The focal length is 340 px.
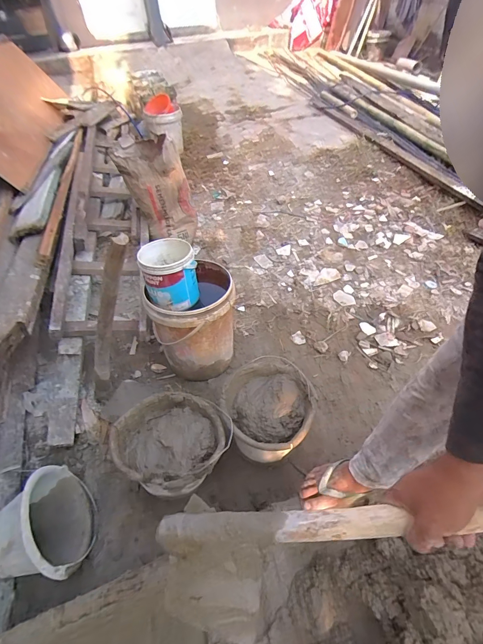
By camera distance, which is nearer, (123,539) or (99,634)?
(99,634)

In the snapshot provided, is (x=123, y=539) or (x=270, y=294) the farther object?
(x=270, y=294)

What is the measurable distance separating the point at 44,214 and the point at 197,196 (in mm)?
964

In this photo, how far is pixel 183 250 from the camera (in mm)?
1206

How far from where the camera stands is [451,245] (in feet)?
5.93

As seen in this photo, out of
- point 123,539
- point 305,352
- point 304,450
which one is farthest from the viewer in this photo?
point 305,352

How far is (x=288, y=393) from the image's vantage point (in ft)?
3.47

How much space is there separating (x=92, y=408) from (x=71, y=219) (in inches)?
38.71

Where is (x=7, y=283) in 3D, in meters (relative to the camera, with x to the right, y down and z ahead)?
(-0.924, -0.151, 1.344)

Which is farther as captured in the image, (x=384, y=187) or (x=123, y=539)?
(x=384, y=187)

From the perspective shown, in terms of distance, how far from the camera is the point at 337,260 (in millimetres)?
1812

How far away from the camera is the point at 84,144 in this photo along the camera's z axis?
2.35m

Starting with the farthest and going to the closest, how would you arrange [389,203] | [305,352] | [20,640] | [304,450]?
[389,203] > [305,352] > [304,450] > [20,640]

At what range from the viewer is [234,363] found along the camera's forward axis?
135.3 centimetres

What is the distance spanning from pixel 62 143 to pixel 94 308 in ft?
4.37

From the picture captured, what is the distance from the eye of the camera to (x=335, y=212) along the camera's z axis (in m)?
2.09

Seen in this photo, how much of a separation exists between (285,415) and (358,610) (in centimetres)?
47.9

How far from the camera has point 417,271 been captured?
1.68 meters

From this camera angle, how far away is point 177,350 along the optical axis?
1201 mm

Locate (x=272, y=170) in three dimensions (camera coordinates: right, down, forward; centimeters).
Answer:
(22.3, -110.3, 247.6)

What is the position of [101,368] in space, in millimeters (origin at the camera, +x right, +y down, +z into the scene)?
(-461, 152, 1117)

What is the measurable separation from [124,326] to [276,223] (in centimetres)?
115.4

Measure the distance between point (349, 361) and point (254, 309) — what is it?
1.602ft
